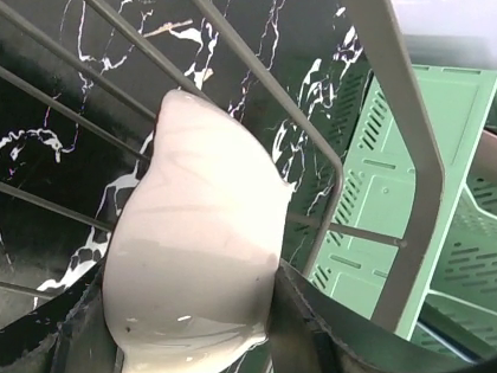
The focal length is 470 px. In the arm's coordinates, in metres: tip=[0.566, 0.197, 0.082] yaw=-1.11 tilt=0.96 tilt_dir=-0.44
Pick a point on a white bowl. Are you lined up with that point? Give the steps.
White bowl: at (195, 245)
Going straight down, the gripper lands at: (77, 219)
Error right in the picture ≈ -0.019 m (measured parallel to the ground, though from here the point appears right of the landing spot)
Error up in the picture ≈ 0.020 m (measured parallel to the ground, though from here the point appears below the landing spot)
Picture right, in the arm's axes = (cos(yaw), sin(yaw)) = (cos(-1.11), sin(-1.11)) = (0.445, -0.896)
Picture up, in the arm's axes = (-sin(yaw), cos(yaw)) = (0.896, 0.445)
Move = error right × picture right + error up × picture up = -0.019 × (0.445, -0.896) + 0.020 × (0.896, 0.445) = (0.009, 0.026) m
New position = tip + move = (0.566, 0.197) + (0.009, 0.026) = (0.575, 0.223) m
Length of the move = √(0.009² + 0.026²) = 0.028 m
Lined up (within 0.02 m)? 0.028 ≥ 0.02, so no
